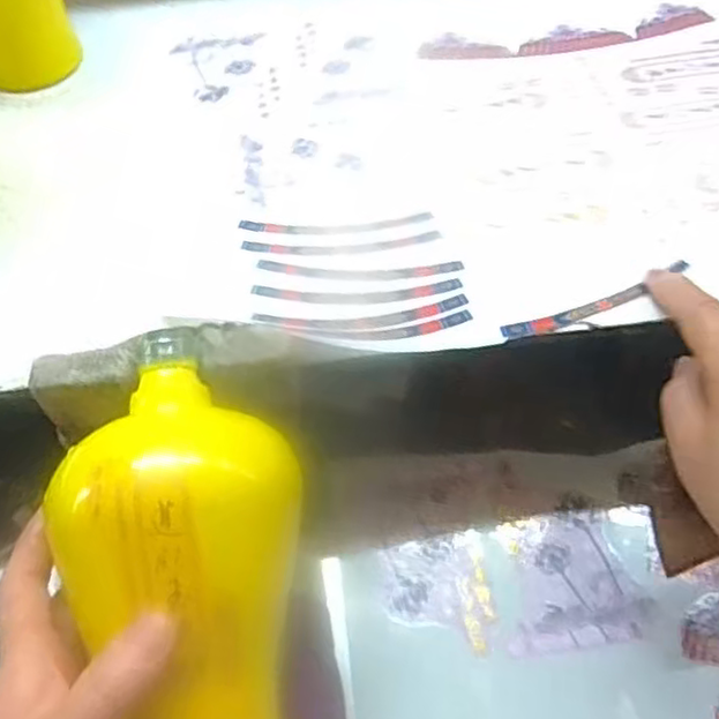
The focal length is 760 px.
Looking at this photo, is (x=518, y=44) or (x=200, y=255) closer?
(x=200, y=255)

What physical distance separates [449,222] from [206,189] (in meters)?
0.147

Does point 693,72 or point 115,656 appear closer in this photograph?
point 115,656

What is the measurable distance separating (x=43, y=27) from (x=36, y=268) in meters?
0.191

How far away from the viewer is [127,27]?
0.554 meters

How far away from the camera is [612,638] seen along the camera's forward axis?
42.8 centimetres

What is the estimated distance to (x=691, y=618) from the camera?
0.436 meters

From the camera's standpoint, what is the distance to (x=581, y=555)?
0.454m

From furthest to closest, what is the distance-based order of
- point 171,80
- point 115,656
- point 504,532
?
point 171,80, point 504,532, point 115,656

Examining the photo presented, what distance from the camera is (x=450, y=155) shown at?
0.462 metres

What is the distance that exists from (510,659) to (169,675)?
0.702 feet

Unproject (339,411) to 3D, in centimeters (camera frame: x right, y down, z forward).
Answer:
(-1.3, 3.2, 47.7)

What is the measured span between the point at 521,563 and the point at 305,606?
0.417 feet

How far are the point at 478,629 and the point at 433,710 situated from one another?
49 mm

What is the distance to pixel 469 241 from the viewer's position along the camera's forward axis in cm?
40.6

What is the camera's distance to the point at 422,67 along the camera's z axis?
515 millimetres

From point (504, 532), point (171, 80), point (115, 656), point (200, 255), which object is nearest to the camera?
point (115, 656)

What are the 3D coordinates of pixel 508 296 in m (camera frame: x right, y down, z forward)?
(0.076, -0.033, 0.390)

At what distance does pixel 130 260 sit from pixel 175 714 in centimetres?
23.9

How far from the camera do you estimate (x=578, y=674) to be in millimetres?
418

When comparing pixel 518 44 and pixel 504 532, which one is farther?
pixel 518 44

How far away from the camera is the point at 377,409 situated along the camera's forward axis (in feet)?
1.592

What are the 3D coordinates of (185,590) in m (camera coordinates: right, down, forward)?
(-0.065, 0.085, 0.283)
